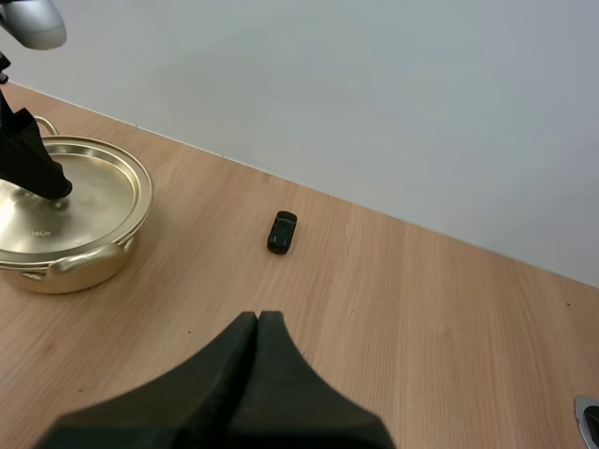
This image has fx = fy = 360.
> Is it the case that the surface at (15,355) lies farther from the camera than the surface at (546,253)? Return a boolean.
False
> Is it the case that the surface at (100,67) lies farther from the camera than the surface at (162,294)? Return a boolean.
True
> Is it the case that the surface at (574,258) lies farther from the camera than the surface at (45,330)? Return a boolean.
True
